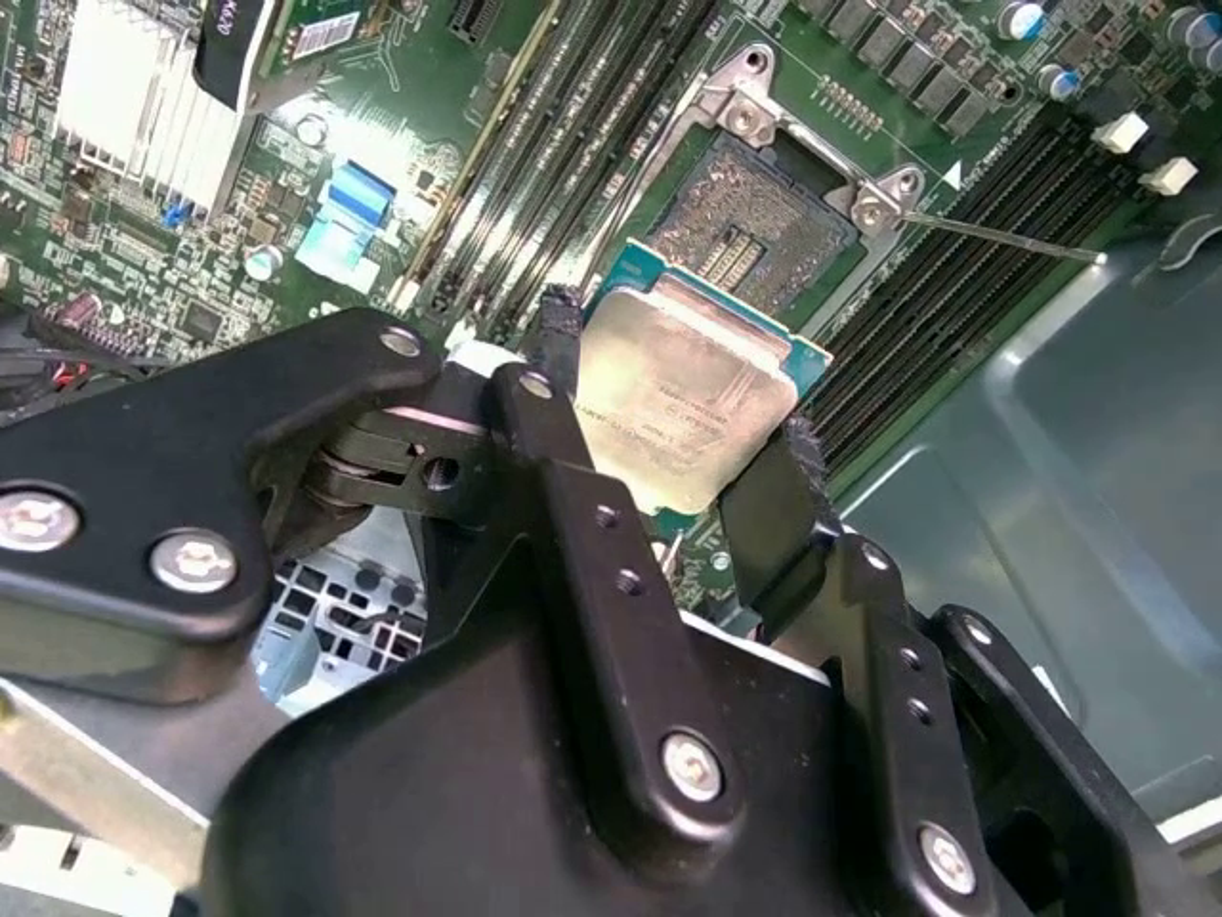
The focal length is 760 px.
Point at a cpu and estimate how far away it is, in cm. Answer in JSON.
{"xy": [692, 373], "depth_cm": 14.0}
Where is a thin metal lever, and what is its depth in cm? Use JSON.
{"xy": [1003, 235], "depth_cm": 21.9}
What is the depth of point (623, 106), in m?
0.205
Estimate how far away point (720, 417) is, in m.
0.146
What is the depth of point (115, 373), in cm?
25.7
